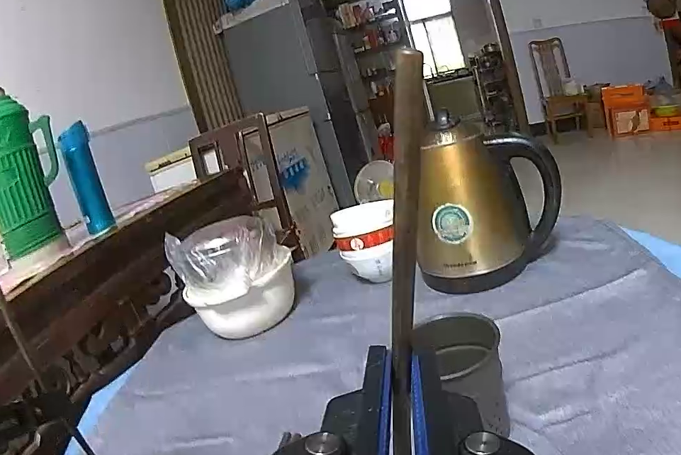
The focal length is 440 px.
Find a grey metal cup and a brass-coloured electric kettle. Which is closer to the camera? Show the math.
Grey metal cup: pixel (460, 339), depth ~ 34.6 cm
Brass-coloured electric kettle: pixel (477, 237), depth ~ 54.8 cm
Depths: 34.6 < 54.8
Closer: grey metal cup
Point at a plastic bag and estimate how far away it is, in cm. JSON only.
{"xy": [224, 256], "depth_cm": 57.2}
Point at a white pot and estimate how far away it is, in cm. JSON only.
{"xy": [240, 317], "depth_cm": 59.3}
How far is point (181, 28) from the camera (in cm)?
238.7
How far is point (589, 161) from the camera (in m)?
3.140
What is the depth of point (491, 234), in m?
0.549
